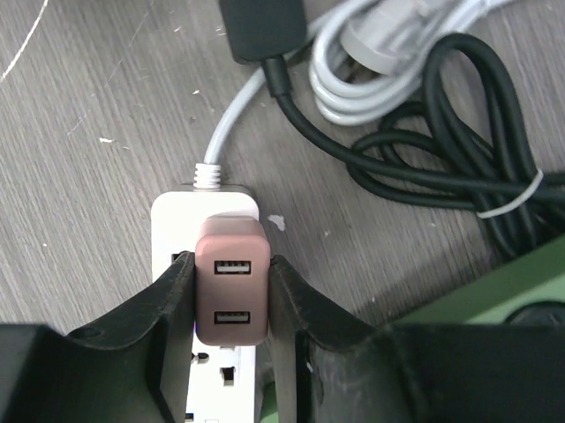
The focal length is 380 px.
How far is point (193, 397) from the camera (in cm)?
18.6
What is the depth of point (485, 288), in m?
0.17
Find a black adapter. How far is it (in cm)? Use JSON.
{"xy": [266, 22], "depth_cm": 16.5}
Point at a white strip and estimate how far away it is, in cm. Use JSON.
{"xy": [528, 193], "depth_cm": 16.8}
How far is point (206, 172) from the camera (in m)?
0.19
